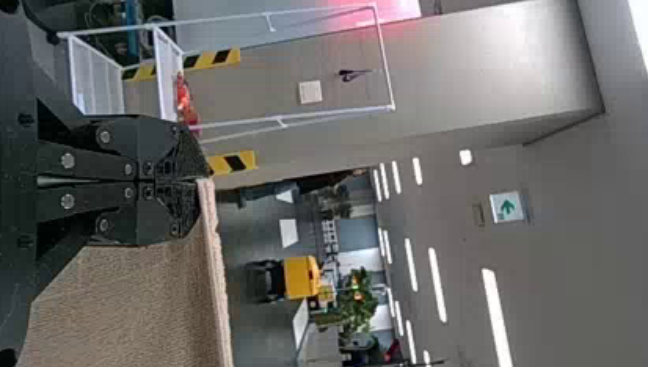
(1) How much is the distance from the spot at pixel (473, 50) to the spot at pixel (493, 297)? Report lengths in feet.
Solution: 9.1
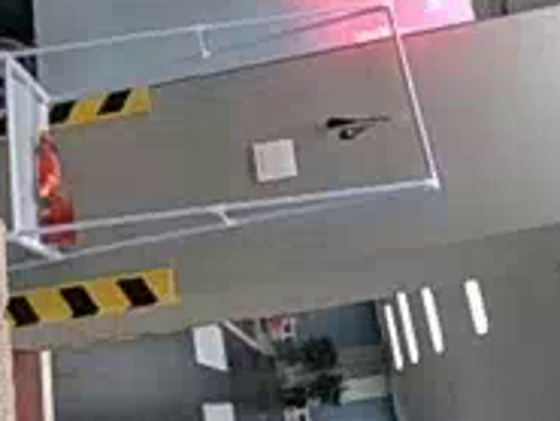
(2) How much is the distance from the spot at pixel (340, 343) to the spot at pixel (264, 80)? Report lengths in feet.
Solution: 38.1
